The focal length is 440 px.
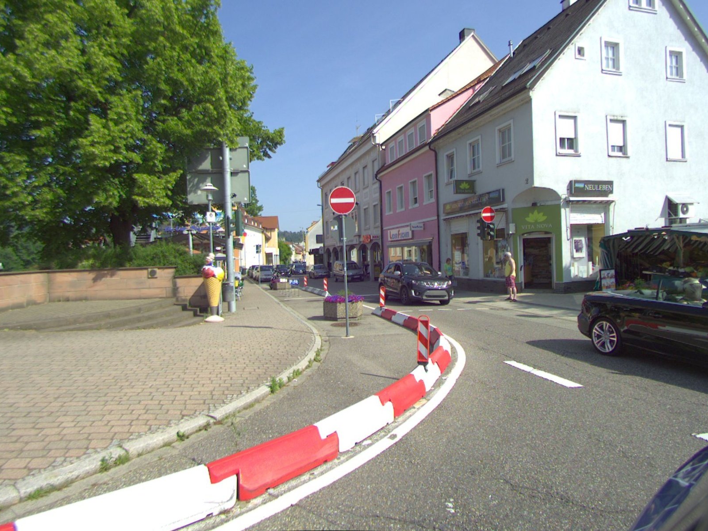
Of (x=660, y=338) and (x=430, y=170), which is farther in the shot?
(x=430, y=170)

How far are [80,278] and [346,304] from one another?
8246 mm

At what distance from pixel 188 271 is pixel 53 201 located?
4.67 meters

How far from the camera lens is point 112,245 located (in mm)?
16748

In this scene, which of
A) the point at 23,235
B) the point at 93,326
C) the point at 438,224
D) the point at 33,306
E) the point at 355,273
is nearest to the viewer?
the point at 93,326

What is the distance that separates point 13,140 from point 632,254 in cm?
2334

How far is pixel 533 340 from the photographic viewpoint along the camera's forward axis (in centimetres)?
884

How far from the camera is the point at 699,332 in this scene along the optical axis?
5.97 metres

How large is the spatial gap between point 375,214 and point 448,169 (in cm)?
1165

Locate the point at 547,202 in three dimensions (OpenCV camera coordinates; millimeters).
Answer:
(7501, -2350, 17511)

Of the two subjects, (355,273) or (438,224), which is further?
(355,273)

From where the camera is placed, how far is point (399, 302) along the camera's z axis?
17.3 metres

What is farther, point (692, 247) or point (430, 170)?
point (430, 170)

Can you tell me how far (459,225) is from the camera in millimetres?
22504

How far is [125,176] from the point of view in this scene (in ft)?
45.8

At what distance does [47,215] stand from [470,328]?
12.5 meters

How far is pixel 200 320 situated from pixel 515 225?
1254 cm

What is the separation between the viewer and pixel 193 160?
1507 centimetres

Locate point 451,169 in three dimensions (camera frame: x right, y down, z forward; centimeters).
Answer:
(503, -480, 2311)

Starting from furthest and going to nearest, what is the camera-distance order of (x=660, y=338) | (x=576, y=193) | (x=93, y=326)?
(x=576, y=193) > (x=93, y=326) > (x=660, y=338)

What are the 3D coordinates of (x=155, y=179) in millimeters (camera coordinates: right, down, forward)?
(-5746, -2392, 12408)

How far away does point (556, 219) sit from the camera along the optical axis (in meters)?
17.4

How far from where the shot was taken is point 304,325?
11.2 metres
